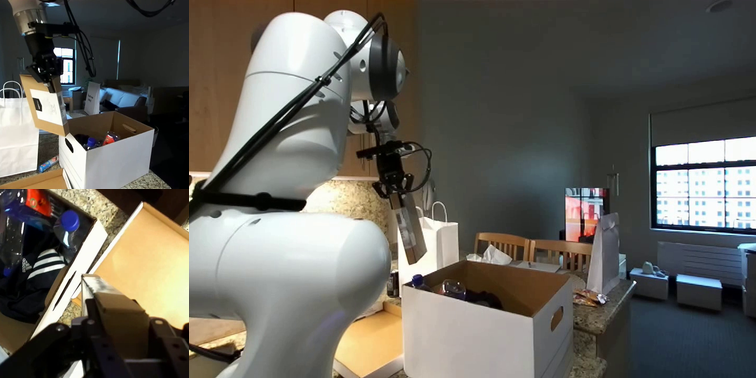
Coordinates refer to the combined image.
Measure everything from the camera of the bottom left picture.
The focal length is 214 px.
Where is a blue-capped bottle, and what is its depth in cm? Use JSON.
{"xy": [69, 225], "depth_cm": 34.8}
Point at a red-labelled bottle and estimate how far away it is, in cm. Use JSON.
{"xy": [38, 202], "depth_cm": 39.4}
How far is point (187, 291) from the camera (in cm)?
58.7
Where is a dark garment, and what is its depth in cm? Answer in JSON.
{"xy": [15, 302], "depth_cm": 54.2}
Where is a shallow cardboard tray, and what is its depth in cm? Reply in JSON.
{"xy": [163, 271], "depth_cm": 59.0}
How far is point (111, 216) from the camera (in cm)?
59.8
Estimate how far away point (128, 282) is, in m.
0.611
